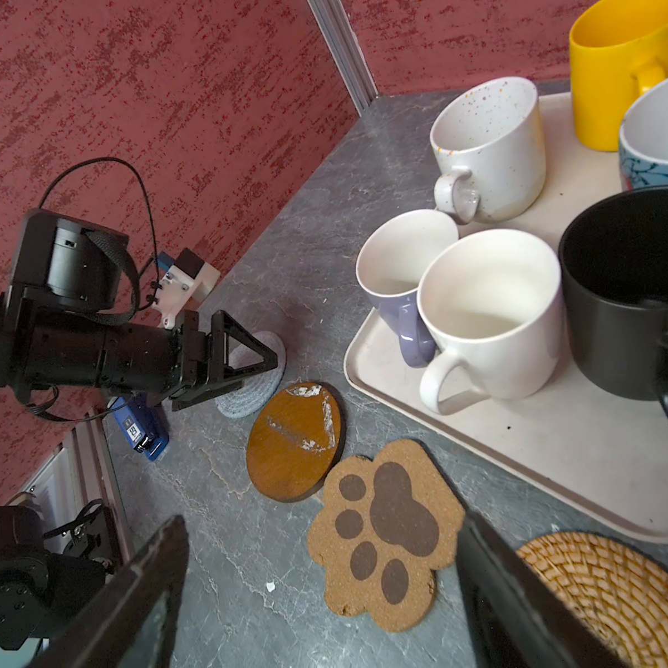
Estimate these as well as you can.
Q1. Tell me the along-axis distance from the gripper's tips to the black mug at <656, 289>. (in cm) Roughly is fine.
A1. 18 cm

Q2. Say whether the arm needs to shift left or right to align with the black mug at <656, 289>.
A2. right

